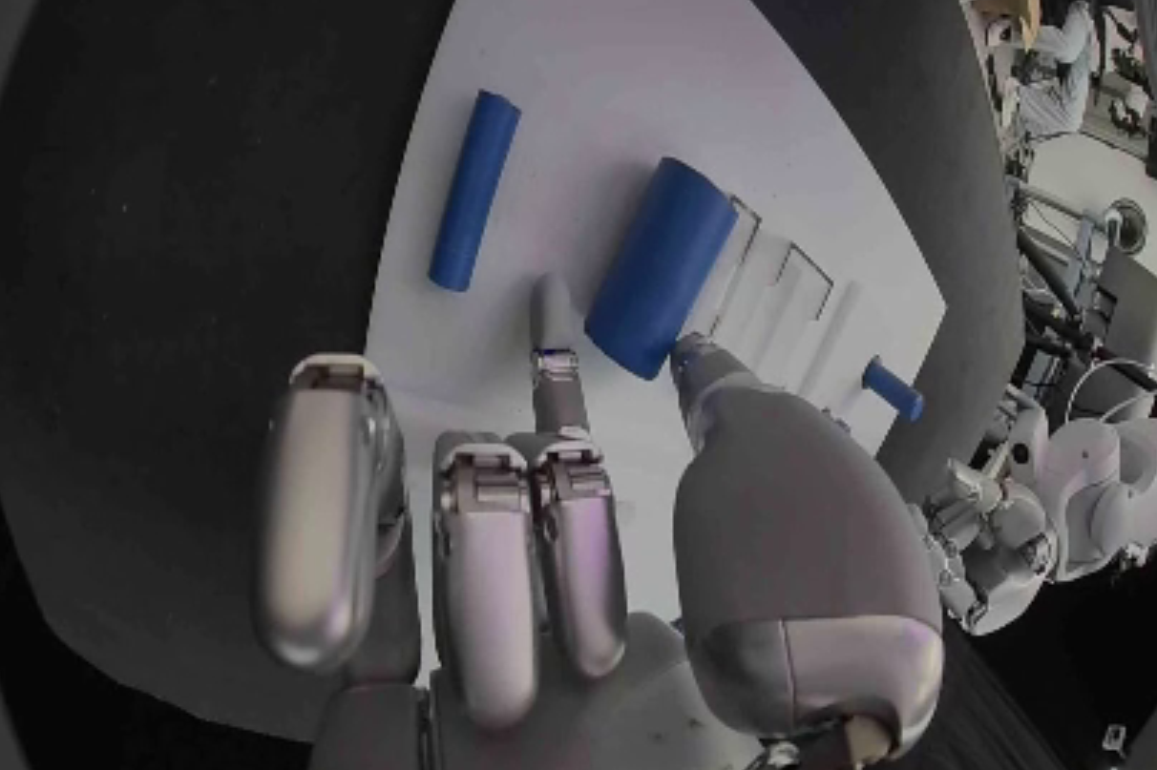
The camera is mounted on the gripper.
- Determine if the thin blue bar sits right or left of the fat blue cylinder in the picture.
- left
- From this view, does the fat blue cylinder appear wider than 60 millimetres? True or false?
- false
